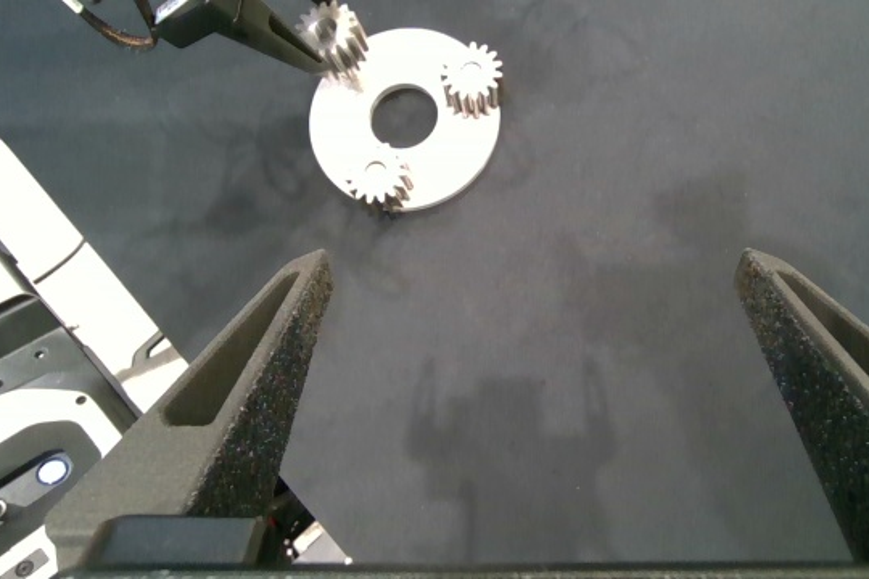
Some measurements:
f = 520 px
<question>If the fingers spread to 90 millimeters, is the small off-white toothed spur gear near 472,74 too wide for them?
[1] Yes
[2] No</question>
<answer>2</answer>
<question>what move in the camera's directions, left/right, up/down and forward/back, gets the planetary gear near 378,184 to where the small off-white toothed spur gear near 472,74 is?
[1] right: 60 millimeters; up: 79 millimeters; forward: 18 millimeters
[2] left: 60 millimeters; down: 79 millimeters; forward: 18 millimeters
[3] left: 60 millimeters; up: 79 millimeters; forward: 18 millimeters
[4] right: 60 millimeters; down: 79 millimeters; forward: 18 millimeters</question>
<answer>1</answer>
